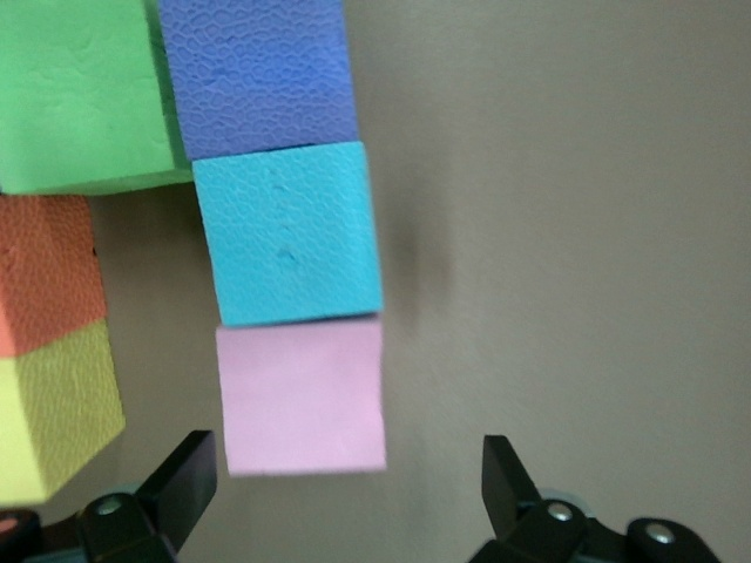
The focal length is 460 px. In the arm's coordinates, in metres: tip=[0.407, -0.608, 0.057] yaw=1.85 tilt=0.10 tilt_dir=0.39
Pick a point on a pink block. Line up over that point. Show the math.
Pink block: pixel (300, 398)
Where the gripper would land: (350, 458)
Gap right in the image ~ -0.017 m
Gap up in the image ~ 0.023 m
Image right, in the arm's axes = (cos(yaw), sin(yaw)) = (cos(1.85), sin(1.85)) = (-0.276, 0.961)
Image up, in the arm's axes = (-sin(yaw), cos(yaw)) = (-0.961, -0.276)
Move = gap right * image right + gap up * image up = -0.017 * (-0.276, 0.961) + 0.023 * (-0.961, -0.276) = (-0.017, -0.023) m
Goal = tip + move = (0.407, -0.608) + (-0.017, -0.023) = (0.390, -0.631) m
Distance to move = sqrt((-0.017)**2 + (-0.023)**2) = 0.029 m
Lined up to begin with (within 0.02 m)? 0.029 >= 0.02, so no
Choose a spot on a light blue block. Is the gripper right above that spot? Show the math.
Light blue block: pixel (291, 231)
Where the gripper would land: (350, 458)
Gap right in the image ~ -0.018 m
Gap up in the image ~ 0.081 m
Image right, in the arm's axes = (cos(yaw), sin(yaw)) = (cos(1.85), sin(1.85)) = (-0.276, 0.961)
Image up, in the arm's axes = (-sin(yaw), cos(yaw)) = (-0.961, -0.276)
Move = gap right * image right + gap up * image up = -0.018 * (-0.276, 0.961) + 0.081 * (-0.961, -0.276) = (-0.073, -0.040) m
Goal = tip + move = (0.407, -0.608) + (-0.073, -0.040) = (0.334, -0.648) m
Distance to move = sqrt((-0.073)**2 + (-0.040)**2) = 0.083 m
Lined up (within 0.02 m)? 0.083 >= 0.02, so no
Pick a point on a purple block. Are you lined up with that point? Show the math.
Purple block: pixel (256, 73)
Where the gripper would land: (350, 458)
Gap right in the image ~ -0.027 m
Gap up in the image ~ 0.133 m
Image right, in the arm's axes = (cos(yaw), sin(yaw)) = (cos(1.85), sin(1.85)) = (-0.276, 0.961)
Image up, in the arm's axes = (-sin(yaw), cos(yaw)) = (-0.961, -0.276)
Move = gap right * image right + gap up * image up = -0.027 * (-0.276, 0.961) + 0.133 * (-0.961, -0.276) = (-0.120, -0.063) m
Goal = tip + move = (0.407, -0.608) + (-0.120, -0.063) = (0.287, -0.671) m
Distance to move = sqrt((-0.120)**2 + (-0.063)**2) = 0.136 m
Lined up (within 0.02 m)? 0.136 >= 0.02, so no
